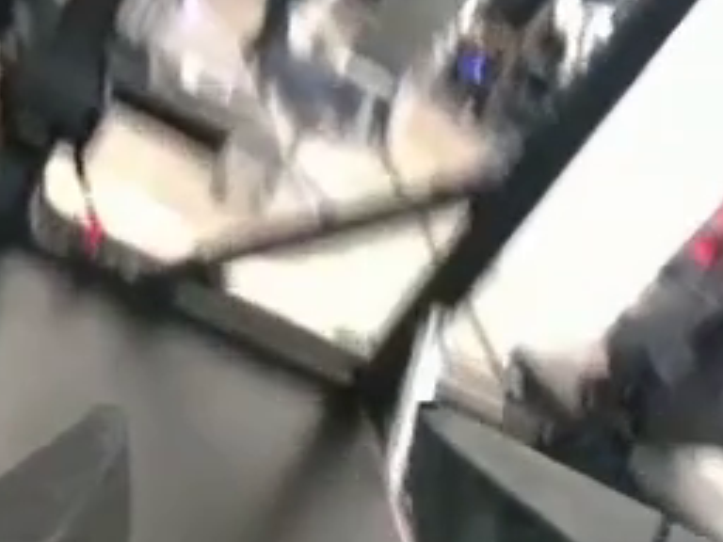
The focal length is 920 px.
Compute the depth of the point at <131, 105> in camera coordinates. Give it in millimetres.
1044 mm
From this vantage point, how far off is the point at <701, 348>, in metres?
0.865 m
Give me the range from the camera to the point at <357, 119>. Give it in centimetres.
368.1 cm
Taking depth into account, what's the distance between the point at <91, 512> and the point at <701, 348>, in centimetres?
85.1 cm
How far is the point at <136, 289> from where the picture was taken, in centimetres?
72.7 cm
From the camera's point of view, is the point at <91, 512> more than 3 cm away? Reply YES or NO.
YES
